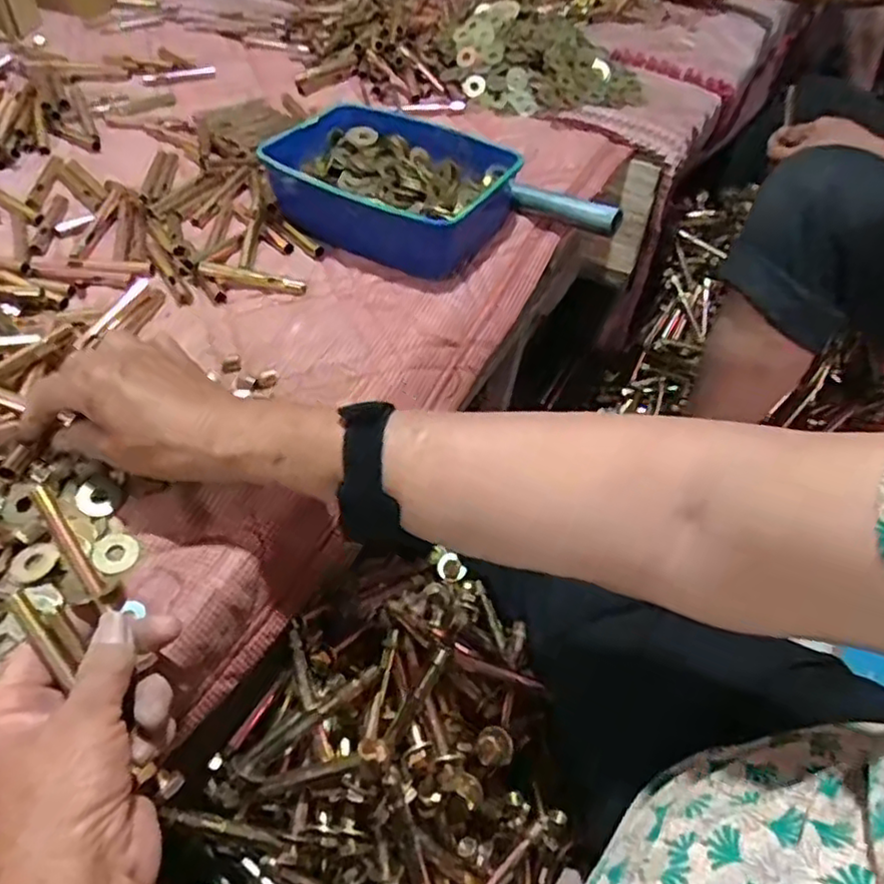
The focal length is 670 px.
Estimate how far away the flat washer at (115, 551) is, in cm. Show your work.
Endpoints: (91, 554), (139, 554)
Actual size ≈ 2.8 cm
Size in the image = 139 − 91 = 48 px
Depth = focal length × actual size ÷ size in the image = 670 × 2.8 ÷ 48 = 39.1 cm
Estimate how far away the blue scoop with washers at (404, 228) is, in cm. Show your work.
Endpoints: (300, 123), (614, 233)
Actual size ≈ 29.3 cm
Size in the image = √((614 − 300)² + (233 − 123)²) = 333 px
Depth = focal length × actual size ÷ size in the image = 670 × 29.3 ÷ 333 = 59.0 cm
